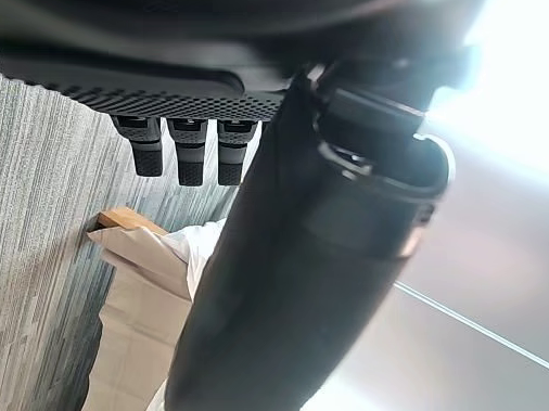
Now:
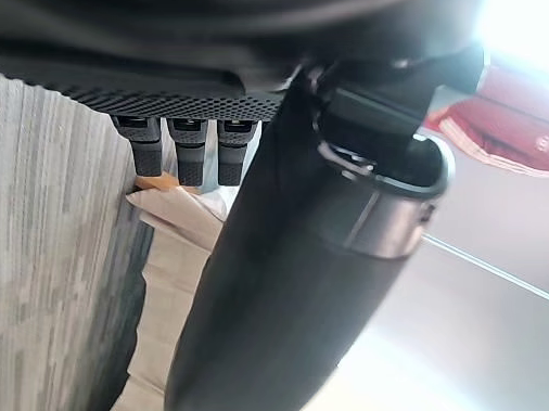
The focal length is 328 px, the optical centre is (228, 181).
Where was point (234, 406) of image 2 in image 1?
on the gripper
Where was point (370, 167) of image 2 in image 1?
on the gripper
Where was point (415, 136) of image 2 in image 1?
on the gripper
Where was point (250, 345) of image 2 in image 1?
on the gripper
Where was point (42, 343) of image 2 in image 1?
out of view
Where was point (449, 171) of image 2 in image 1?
on the gripper
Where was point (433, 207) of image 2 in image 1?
on the gripper
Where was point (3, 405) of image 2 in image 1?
out of view
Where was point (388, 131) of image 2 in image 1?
on the gripper
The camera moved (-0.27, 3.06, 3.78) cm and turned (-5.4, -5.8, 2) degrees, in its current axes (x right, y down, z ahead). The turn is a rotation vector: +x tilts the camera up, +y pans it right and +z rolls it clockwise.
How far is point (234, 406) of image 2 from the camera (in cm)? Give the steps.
Same point in image 1: it moves with the camera, so can't triangulate
Depth ≈ 7.5 cm
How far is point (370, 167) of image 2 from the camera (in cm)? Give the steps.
Same point in image 1: it moves with the camera, so can't triangulate
Depth ≈ 6.3 cm
